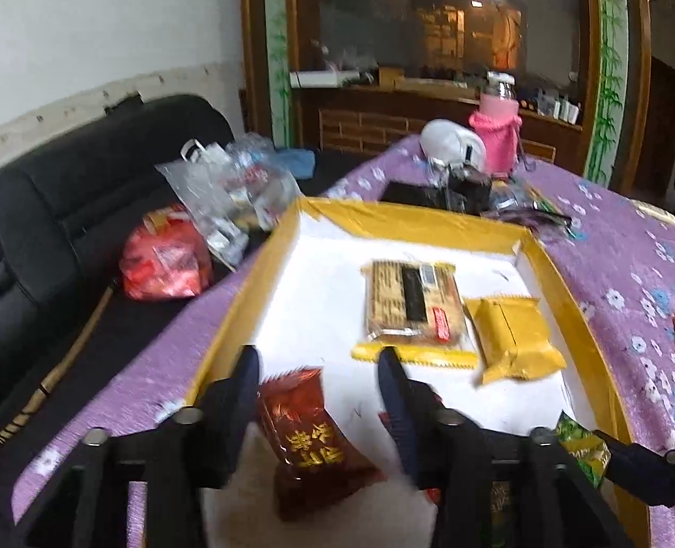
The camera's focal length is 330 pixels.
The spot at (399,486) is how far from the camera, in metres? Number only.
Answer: 0.137
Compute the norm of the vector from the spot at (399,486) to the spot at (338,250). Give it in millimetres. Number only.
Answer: 205
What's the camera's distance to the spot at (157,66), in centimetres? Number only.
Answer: 103.7
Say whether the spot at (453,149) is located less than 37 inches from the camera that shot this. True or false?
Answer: true
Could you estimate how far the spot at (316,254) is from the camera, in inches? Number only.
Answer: 11.4
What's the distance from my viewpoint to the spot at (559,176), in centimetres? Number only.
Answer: 52.2
